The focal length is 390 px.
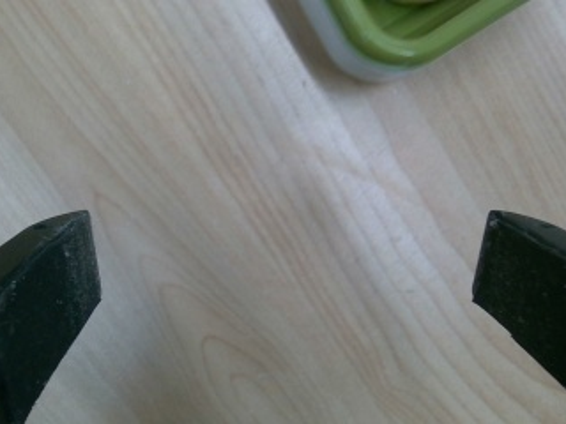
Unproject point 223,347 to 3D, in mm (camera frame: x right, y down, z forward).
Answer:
(-26, 59, 166)

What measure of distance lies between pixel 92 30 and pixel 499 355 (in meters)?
0.223

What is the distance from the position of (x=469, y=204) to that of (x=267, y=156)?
89 millimetres

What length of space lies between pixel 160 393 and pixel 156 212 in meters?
0.081

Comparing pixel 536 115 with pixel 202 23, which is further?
pixel 536 115

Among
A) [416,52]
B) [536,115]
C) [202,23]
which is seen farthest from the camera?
[536,115]

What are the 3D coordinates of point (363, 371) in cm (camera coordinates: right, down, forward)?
(3.6, 7.3, 17.6)

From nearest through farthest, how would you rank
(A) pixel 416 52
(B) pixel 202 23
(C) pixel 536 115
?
(A) pixel 416 52 < (B) pixel 202 23 < (C) pixel 536 115

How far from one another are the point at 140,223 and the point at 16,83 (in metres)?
0.071

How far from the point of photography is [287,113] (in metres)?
0.154

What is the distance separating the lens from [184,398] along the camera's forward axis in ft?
0.550

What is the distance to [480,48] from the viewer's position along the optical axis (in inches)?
6.27

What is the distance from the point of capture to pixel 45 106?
0.143 meters

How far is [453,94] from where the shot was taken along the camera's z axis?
16.0 centimetres

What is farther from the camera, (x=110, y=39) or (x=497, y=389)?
(x=497, y=389)

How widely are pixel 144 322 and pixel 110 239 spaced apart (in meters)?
0.038

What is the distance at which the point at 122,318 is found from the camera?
6.26 inches

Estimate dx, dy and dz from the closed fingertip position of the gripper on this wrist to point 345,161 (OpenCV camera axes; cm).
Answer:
(2.2, -2.9, 4.6)

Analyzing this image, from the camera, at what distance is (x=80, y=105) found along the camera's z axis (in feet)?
0.474

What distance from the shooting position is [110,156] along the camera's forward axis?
0.487ft

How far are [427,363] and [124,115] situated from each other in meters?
0.170

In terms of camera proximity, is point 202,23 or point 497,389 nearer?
point 202,23

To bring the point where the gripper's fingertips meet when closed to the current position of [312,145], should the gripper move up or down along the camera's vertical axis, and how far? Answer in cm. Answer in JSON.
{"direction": "up", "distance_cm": 3.5}

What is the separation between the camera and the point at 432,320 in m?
0.175

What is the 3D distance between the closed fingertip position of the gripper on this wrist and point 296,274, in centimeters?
5.5

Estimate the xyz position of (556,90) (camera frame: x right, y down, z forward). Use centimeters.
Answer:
(11.4, -5.1, 16.5)

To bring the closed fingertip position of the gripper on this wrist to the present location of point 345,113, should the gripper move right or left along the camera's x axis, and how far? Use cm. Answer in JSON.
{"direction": "right", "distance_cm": 2.2}
